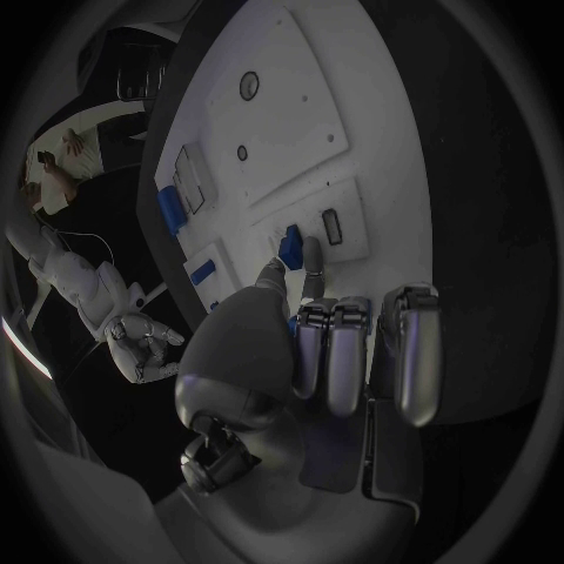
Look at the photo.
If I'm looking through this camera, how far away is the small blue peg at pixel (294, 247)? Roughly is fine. Its depth is about 13 centimetres.
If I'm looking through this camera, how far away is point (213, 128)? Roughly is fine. Its depth is about 13 centimetres.
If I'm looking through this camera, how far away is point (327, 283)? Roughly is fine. Its depth is about 16 centimetres.
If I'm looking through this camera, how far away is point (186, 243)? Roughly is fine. Its depth is about 28 centimetres.
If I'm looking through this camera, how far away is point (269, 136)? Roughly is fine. Its depth is about 11 centimetres.
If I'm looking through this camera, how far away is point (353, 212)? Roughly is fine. Its depth is about 11 centimetres.
